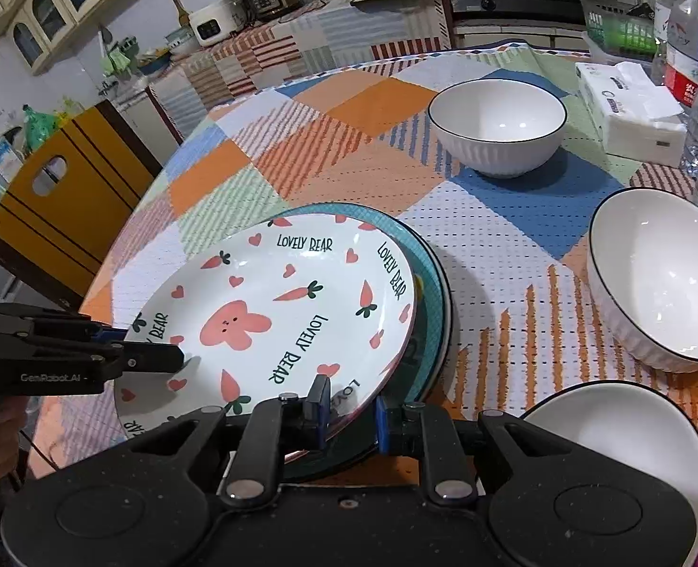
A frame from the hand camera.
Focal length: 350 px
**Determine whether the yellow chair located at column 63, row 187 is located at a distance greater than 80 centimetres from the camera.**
no

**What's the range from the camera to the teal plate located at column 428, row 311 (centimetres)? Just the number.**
18.4

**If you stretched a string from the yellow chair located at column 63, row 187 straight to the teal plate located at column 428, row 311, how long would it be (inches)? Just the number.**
28.8

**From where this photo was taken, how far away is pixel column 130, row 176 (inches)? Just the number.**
25.3

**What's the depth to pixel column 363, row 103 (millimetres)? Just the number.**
439

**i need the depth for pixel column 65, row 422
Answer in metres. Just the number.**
0.288

